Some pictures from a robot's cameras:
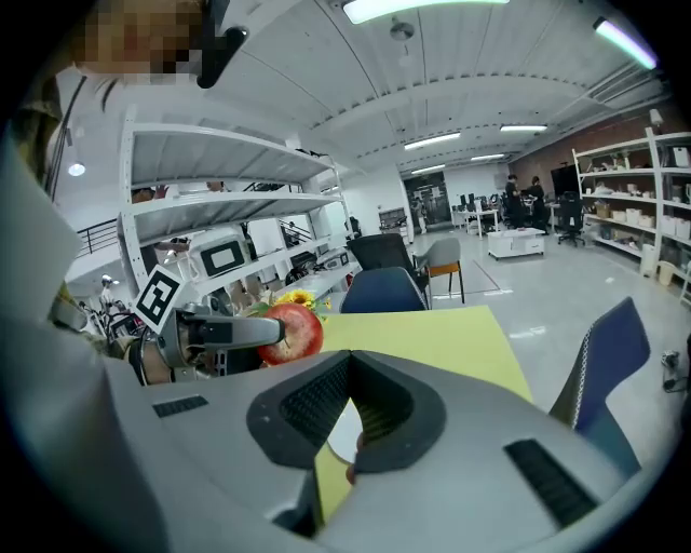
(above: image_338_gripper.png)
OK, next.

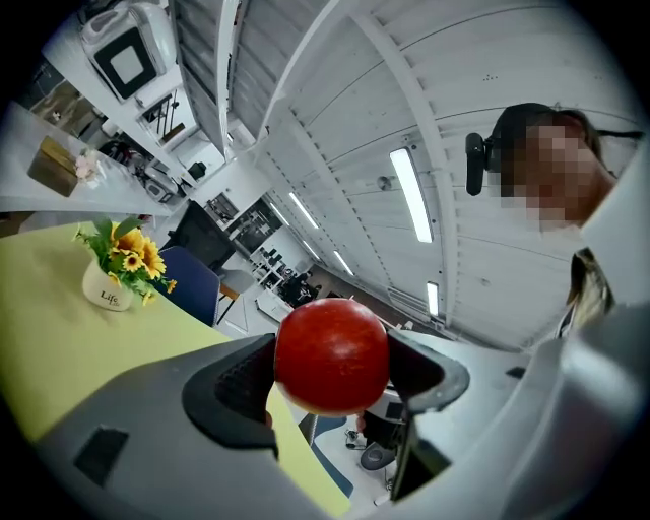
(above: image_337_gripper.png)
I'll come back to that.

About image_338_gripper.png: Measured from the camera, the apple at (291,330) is 0.16 m away.
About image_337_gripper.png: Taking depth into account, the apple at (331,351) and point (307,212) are 4.01 m apart.
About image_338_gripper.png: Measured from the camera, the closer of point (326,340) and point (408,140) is point (326,340).
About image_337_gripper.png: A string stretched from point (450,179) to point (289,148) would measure 3.03 m.
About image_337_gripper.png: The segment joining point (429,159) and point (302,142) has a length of 2.03 m.
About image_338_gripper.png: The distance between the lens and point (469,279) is 2.02 m.
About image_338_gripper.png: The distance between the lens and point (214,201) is 0.65 m.
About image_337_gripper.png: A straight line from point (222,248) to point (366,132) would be 2.04 m long.
